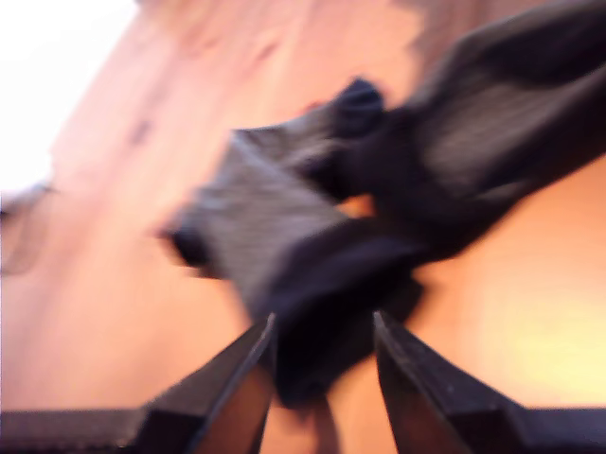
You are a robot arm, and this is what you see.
Operator: quick check: the socks located at <285, 222> or the point at <31, 116> closer to cam?
Options: the point at <31, 116> | the socks located at <285, 222>
Robot: the socks located at <285, 222>
Operator: Is it more than 0.3 meters from the camera to the point at <361, 343>?
Options: Yes | No
Robot: No
Operator: Could you check if the point at <82, 299> is closer to the camera than 0.6 meters?
Options: Yes | No
Robot: Yes
Operator: So is the point at <436, 86> further from the camera than 0.1 meters, would you say?
Options: Yes | No
Robot: Yes
Operator: What is the depth value of the point at <508, 250>?
Options: 0.308 meters | 0.220 meters | 0.112 meters | 0.157 meters
Robot: 0.157 meters
Operator: Please tell me the depth of the point at <435, 128> as seen from the camera.
Options: 0.168 meters | 0.036 meters | 0.077 meters
Robot: 0.168 meters
Operator: I want to know how far the point at <468, 21> is from the camera.
Options: 0.086 meters | 0.143 meters | 0.240 meters
Robot: 0.240 meters
